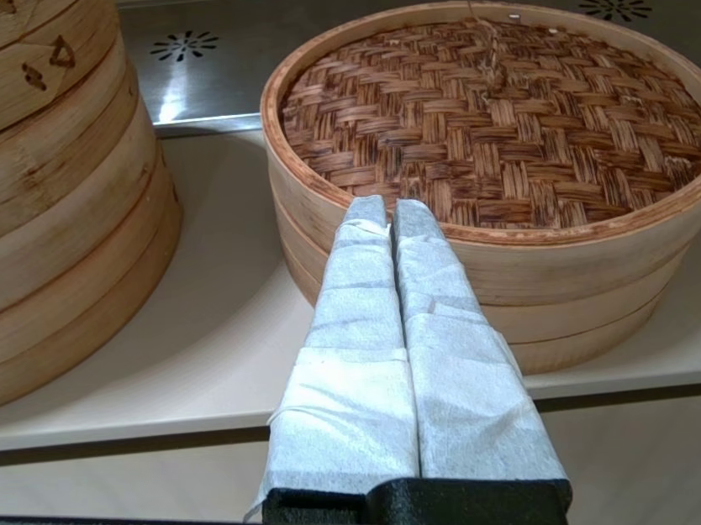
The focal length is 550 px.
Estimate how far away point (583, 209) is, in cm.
25.6
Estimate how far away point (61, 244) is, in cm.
28.7
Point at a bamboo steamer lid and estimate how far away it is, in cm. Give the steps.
Position in the image: (535, 121)
Edge pixels: (264, 96), (693, 235)
Apparent size = √((693 − 264)² + (235 − 96)²) = 451 px
Real size ≈ 24.0 cm
Depth = focal length × real size ÷ apparent size = 550 × 24.0 ÷ 451 = 29.3 cm
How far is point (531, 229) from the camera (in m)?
0.239
